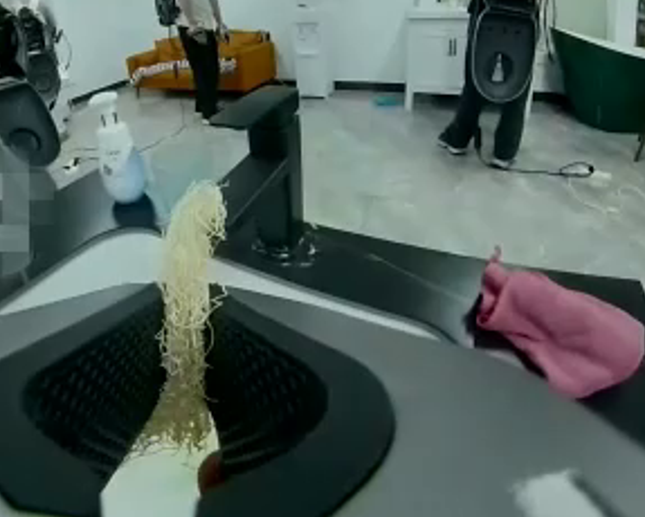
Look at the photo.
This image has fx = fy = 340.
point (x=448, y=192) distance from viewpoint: 194 centimetres.
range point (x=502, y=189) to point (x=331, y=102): 175 centimetres.
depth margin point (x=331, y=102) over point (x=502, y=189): 107 centimetres.
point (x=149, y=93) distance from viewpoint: 342 centimetres.
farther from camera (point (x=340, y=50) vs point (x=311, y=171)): Point (x=340, y=50).
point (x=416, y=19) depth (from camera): 233 centimetres.
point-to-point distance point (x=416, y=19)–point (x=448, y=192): 148 centimetres.
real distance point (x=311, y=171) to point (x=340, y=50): 174 centimetres.
